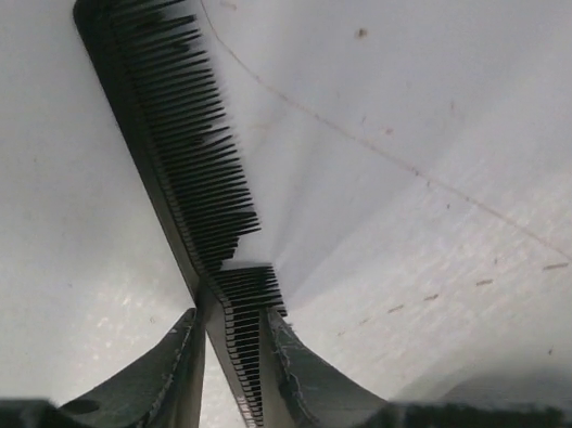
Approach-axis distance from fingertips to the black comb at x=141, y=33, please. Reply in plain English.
Roughly 2.9 cm ahead of the tips.
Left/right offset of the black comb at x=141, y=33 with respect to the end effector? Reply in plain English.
About 2.0 cm left.
